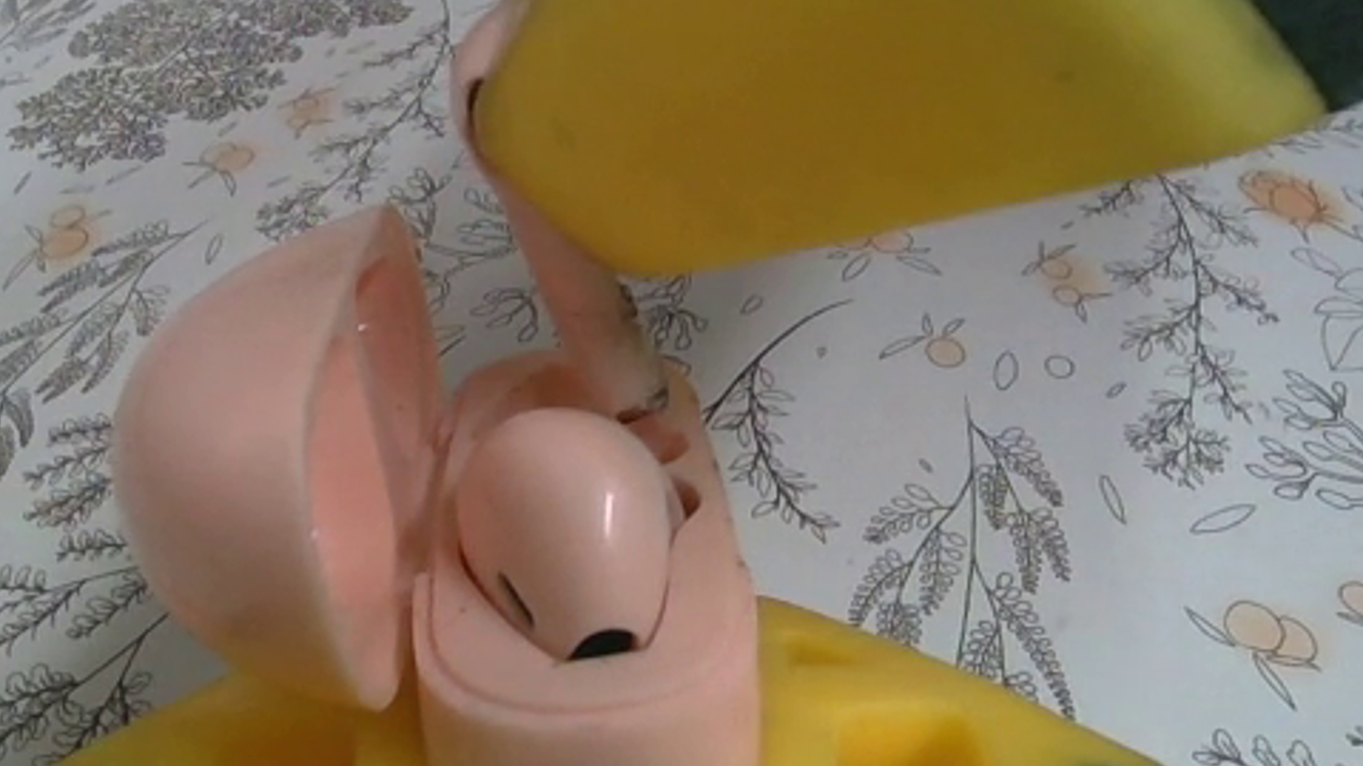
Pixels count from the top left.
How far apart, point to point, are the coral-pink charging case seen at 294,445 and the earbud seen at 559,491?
1.5 centimetres

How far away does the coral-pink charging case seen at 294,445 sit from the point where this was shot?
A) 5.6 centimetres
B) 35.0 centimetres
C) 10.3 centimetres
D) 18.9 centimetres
A

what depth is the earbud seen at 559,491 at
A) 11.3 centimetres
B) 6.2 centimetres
B

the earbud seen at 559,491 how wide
1.2 centimetres

